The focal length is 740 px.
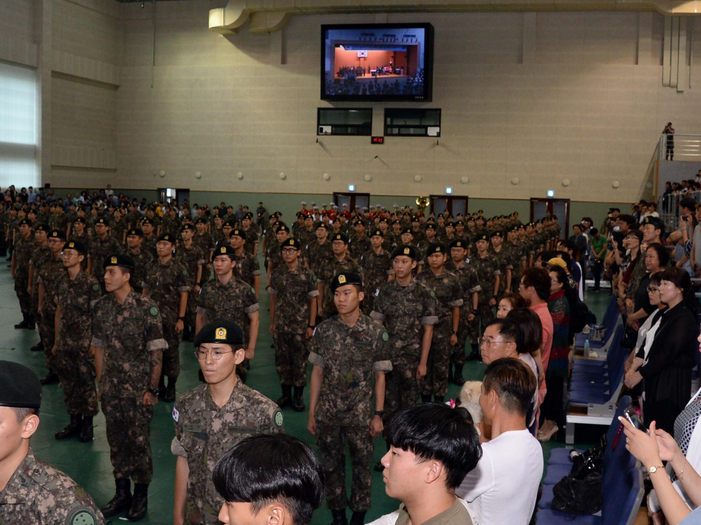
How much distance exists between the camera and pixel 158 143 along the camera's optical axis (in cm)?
3033

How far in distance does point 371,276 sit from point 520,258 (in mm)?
3850

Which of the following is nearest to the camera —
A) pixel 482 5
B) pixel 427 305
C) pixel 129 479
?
pixel 129 479

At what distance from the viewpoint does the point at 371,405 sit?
4896mm

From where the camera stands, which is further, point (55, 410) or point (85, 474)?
point (55, 410)

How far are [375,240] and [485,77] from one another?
1703 cm

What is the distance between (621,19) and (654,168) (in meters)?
5.16

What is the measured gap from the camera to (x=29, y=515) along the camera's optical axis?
2.32m

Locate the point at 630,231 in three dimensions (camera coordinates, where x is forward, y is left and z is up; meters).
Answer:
(8.30, -3.23, 0.36)

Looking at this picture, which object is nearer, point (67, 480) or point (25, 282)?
point (67, 480)

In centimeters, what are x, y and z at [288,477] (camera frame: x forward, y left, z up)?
(192, 16, -55)

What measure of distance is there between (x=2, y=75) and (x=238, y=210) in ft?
29.0

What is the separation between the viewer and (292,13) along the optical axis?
27.3m

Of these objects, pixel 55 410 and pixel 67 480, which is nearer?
pixel 67 480

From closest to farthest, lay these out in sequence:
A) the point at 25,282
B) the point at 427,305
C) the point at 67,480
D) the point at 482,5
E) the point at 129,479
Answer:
1. the point at 67,480
2. the point at 129,479
3. the point at 427,305
4. the point at 25,282
5. the point at 482,5

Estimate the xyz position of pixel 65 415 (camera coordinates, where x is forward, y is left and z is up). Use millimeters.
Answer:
(7518, 2726, -1478)

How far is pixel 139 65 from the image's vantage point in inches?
1195

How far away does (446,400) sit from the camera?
797 centimetres

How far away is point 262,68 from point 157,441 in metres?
23.2

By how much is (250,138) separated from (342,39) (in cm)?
528

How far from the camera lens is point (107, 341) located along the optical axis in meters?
5.26

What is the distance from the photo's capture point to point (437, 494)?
78.6 inches

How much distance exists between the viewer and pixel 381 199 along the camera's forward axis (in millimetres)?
27252
